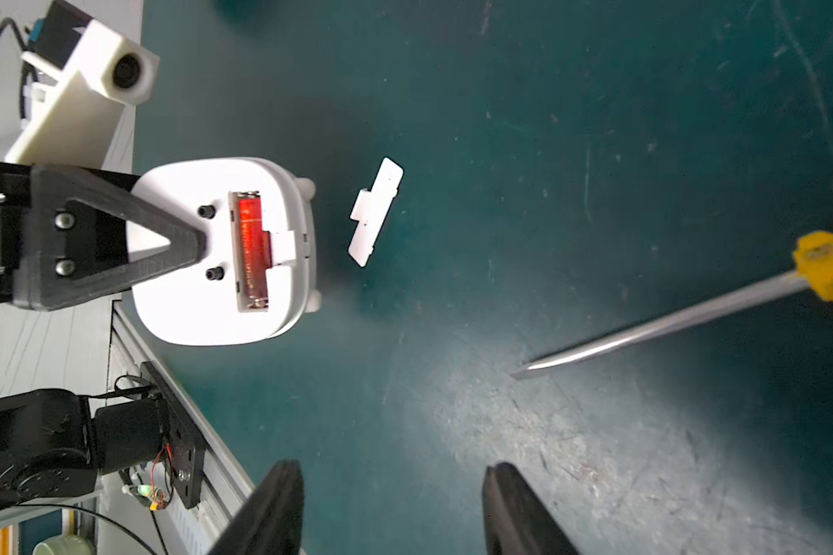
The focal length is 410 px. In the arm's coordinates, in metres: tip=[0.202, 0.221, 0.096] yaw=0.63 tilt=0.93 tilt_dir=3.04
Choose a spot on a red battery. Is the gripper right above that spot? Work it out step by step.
Red battery: at (251, 236)
Going straight down, the gripper lands at: (544, 416)
Error right in the picture ≈ -0.117 m
Error up in the picture ≈ 0.070 m
Picture right, in the arm's axes = (cos(yaw), sin(yaw)) = (cos(0.63), sin(0.63)) = (0.808, 0.589)
Picture up, in the arm's axes = (-sin(yaw), cos(yaw)) = (-0.589, 0.808)
Move = error right · picture right + error up · picture up = -0.117 · (0.808, 0.589) + 0.070 · (-0.589, 0.808) = (-0.136, -0.012) m
Target = tip + move = (0.202, 0.221) + (-0.136, -0.012) = (0.066, 0.209) m
Length of the move = √((-0.136)² + (-0.012)²) = 0.137 m
Lined up (within 0.02 m)? 0.137 ≥ 0.02, so no
